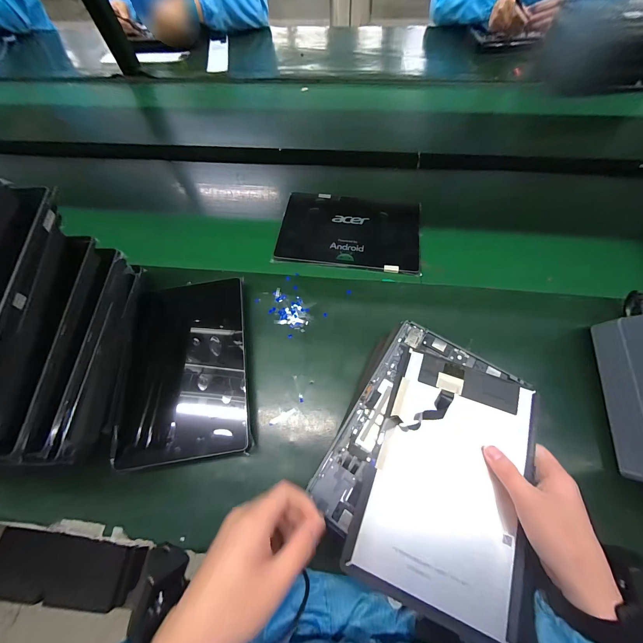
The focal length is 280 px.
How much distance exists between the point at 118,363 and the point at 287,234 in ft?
1.093

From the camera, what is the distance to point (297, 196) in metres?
0.545

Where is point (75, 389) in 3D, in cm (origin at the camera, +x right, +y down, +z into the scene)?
(-28.4, 7.9, 32.1)

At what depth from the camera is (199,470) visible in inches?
14.32

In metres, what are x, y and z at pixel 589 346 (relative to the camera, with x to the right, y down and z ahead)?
(0.386, 0.036, 0.401)

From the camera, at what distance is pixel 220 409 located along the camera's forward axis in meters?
0.756

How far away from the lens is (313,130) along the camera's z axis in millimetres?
1094

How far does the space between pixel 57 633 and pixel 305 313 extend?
4.879ft

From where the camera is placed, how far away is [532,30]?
2.470ft

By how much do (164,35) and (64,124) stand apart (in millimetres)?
437

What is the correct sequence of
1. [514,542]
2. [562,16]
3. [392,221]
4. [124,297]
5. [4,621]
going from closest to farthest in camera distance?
[514,542] < [124,297] < [392,221] < [562,16] < [4,621]

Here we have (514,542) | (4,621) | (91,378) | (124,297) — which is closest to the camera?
(514,542)

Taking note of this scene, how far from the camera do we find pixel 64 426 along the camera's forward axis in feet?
1.012

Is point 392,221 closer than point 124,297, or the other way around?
point 124,297

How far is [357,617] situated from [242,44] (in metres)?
1.443

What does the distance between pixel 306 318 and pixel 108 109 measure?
1.042 m

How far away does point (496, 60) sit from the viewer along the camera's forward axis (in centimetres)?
83.5

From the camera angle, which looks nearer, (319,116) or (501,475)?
(501,475)

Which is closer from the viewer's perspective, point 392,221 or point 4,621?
point 392,221

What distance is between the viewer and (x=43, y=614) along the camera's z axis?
94.2 centimetres

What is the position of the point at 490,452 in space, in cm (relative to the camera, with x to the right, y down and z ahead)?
(18.4, 14.3, 30.4)

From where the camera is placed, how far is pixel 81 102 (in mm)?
867

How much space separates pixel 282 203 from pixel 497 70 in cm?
84.8
